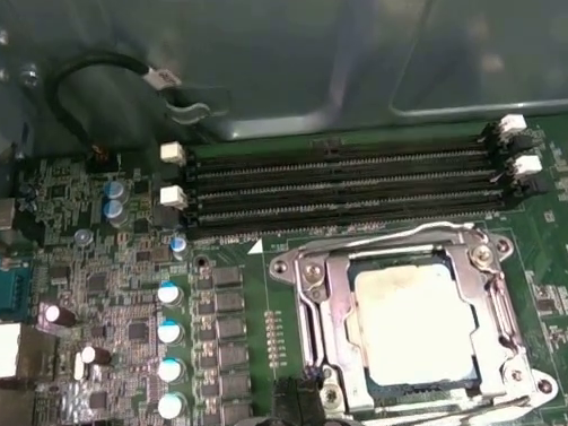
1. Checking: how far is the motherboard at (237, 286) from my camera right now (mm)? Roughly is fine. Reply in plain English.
It's about 180 millimetres away.
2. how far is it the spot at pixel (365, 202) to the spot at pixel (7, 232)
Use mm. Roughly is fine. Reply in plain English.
About 145 millimetres, straight-line.
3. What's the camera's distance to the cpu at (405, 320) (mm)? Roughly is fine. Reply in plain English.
I'd estimate 171 millimetres.
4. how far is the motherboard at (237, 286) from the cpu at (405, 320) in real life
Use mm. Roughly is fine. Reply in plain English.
They're about 67 millimetres apart.
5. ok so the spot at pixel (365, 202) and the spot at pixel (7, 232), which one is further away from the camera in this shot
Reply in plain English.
I think the spot at pixel (365, 202).
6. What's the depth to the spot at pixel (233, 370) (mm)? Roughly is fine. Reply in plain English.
167 millimetres from the camera.
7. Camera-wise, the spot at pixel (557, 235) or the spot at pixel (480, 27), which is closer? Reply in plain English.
The spot at pixel (480, 27) is the nearer one.
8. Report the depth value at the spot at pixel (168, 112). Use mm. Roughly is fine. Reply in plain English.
Its depth is about 187 millimetres.
